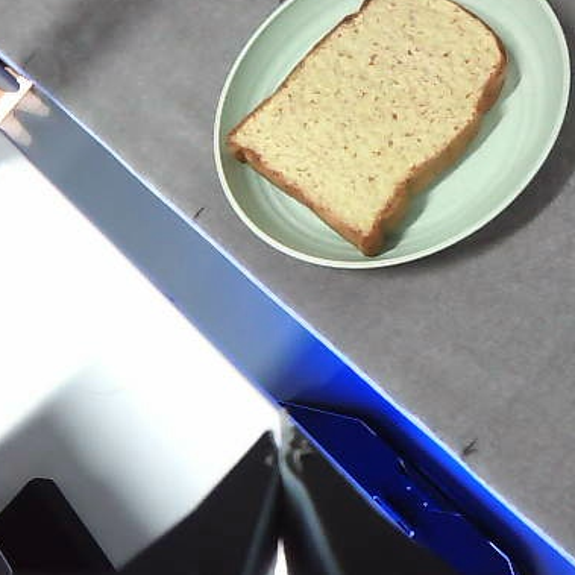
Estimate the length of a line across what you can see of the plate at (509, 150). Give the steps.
Physical span ~ 19.9 cm
Edges: (224, 191), (558, 24)
Span in the image = sqrt((558 - 224)**2 + (191 - 24)**2) = 373 px
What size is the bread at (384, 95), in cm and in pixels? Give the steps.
Physical span ~ 14.1 cm
Edges: (298, 199), (460, 6)
Span in the image = sqrt((460 - 298)**2 + (199 - 6)**2) = 252 px
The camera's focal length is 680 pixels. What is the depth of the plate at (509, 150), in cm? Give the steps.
Depth = focal length * physical span / span in the image = 680 * 19.9 / 373 = 36.3 cm
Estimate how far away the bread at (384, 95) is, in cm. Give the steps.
Depth = focal length * physical span / span in the image = 680 * 14.1 / 252 = 38.0 cm
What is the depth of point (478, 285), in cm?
35.4
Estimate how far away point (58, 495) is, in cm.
41.0
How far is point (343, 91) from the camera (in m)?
0.39
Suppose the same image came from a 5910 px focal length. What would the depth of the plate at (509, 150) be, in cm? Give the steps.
Depth = focal length * physical span / span in the image = 5910 * 19.9 / 373 = 315.3 cm
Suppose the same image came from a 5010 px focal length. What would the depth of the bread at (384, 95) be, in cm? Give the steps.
Depth = focal length * physical span / span in the image = 5010 * 14.1 / 252 = 280.3 cm
